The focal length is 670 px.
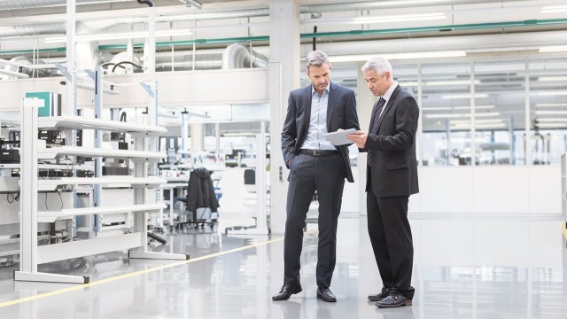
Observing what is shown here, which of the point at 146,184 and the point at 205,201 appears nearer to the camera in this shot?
the point at 146,184

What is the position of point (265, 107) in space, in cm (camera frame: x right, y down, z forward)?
(-30, -87, 1121)

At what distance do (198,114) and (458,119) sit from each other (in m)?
5.61

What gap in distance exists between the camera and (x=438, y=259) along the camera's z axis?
5.93 meters

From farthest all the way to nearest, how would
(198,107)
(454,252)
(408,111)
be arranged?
(198,107) → (454,252) → (408,111)

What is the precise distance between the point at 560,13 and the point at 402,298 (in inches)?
371

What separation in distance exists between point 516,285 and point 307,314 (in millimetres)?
1734

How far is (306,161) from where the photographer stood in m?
3.73

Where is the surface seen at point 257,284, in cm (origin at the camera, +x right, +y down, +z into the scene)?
(-17, 83, 441)

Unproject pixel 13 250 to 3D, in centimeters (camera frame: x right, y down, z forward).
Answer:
(-222, 75, 549)

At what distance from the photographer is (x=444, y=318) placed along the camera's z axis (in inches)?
129

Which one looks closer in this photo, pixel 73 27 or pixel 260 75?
pixel 73 27

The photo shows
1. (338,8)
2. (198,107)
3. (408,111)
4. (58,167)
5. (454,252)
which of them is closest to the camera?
(408,111)

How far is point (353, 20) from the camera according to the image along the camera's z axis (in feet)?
31.4

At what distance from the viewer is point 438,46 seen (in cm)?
1144

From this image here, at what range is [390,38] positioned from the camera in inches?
488

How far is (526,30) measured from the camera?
12016 mm

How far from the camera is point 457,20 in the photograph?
11914 millimetres

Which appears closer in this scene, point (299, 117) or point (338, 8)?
point (299, 117)

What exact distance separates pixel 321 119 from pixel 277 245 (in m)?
3.82

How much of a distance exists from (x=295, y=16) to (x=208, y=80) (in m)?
1.71

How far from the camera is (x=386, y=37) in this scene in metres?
12.4

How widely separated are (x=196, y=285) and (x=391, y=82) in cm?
187
